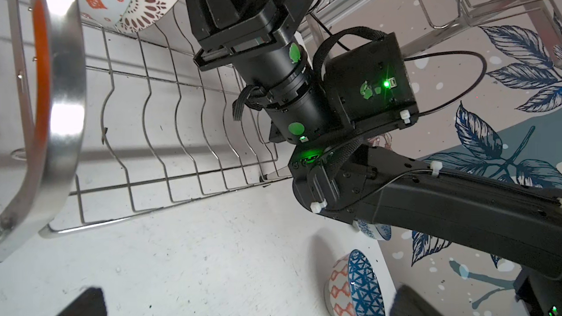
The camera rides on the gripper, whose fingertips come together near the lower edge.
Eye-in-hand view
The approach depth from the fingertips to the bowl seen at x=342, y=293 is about 20.1 cm.
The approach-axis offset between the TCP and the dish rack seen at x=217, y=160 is 25.1 cm.
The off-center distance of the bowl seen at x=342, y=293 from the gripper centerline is 13.2 cm right.
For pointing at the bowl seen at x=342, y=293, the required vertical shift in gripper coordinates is down.
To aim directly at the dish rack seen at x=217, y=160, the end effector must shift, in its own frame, down.
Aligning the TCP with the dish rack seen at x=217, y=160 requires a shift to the left.
